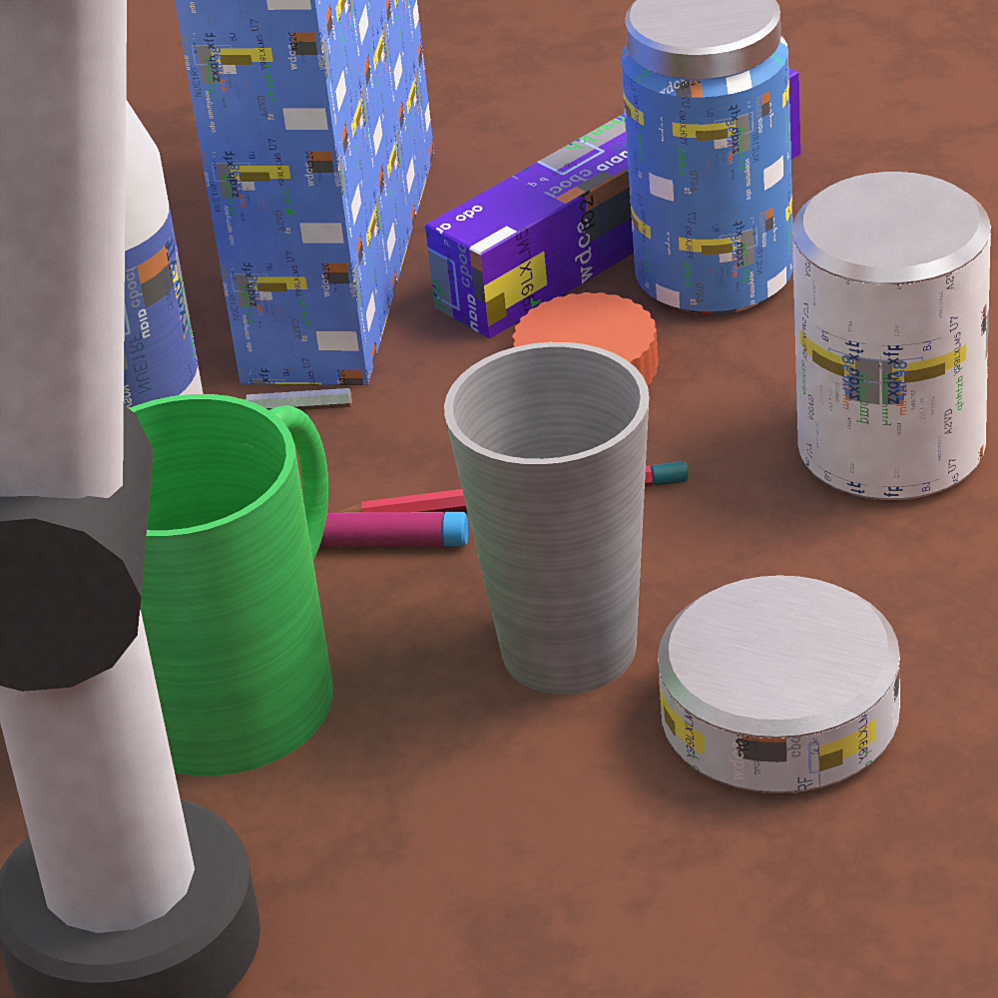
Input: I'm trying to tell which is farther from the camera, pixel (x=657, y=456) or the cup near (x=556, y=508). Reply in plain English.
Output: Comparing pixel (x=657, y=456) with the cup near (x=556, y=508), the object at greater depth is pixel (x=657, y=456).
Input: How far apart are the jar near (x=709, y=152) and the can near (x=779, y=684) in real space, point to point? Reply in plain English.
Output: As the crow flies, the jar near (x=709, y=152) to the can near (x=779, y=684) is 27.5 cm.
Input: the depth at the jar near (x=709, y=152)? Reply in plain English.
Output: The camera sees the jar near (x=709, y=152) at a depth of 120.1 cm.
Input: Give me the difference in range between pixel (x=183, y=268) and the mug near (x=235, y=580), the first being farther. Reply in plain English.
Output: Taking the mug near (x=235, y=580) as the reference, pixel (x=183, y=268) is farther away by 31.5 cm.
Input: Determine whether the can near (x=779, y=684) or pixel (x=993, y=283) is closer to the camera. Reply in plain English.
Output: From the camera's viewpoint, the closer of the can near (x=779, y=684) and pixel (x=993, y=283) is the can near (x=779, y=684).
